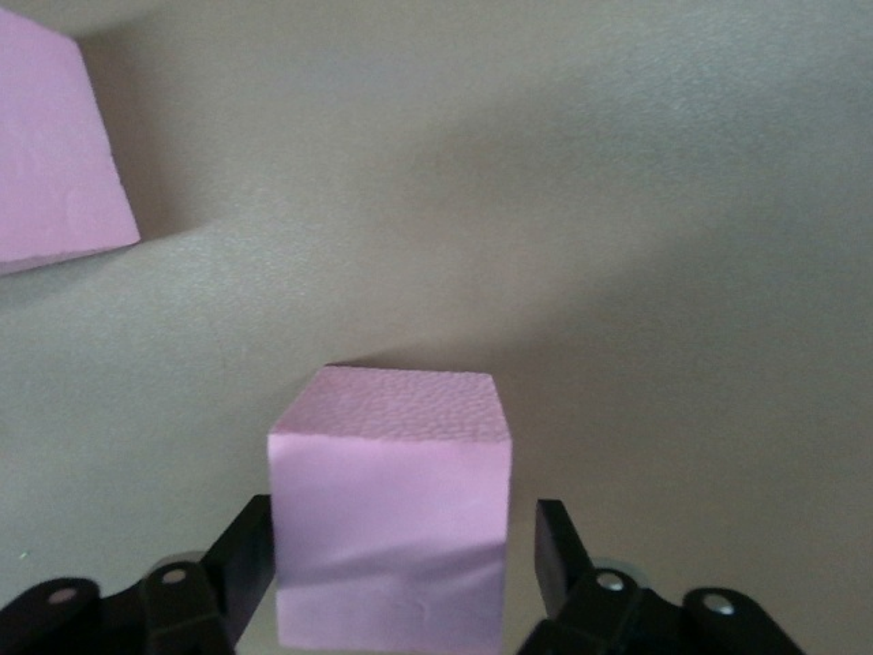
### The pink block at [389, 460] — how much sideways and how much up or down to line up, in cm?
0.2 centimeters left, 3.4 centimeters up

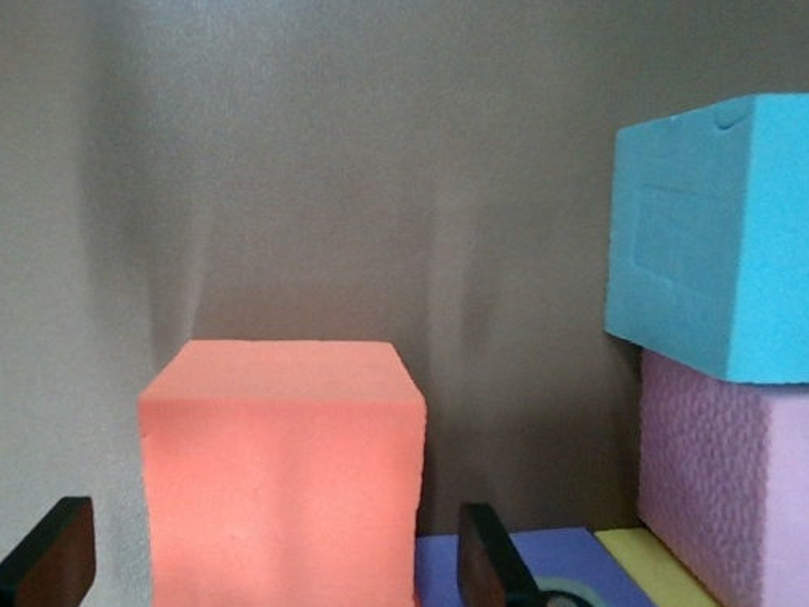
### The blue block at [715, 286] — how much sideways and how much up or down to line up, in cm?
10.0 centimeters right, 6.8 centimeters up

